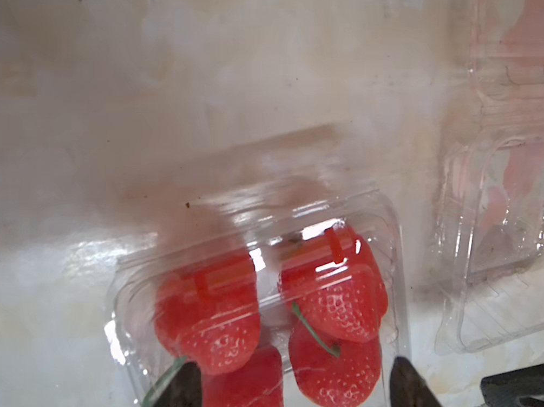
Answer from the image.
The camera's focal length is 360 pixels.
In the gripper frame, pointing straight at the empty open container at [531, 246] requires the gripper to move down.
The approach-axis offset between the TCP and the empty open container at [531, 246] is 10.9 cm.
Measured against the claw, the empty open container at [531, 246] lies right.
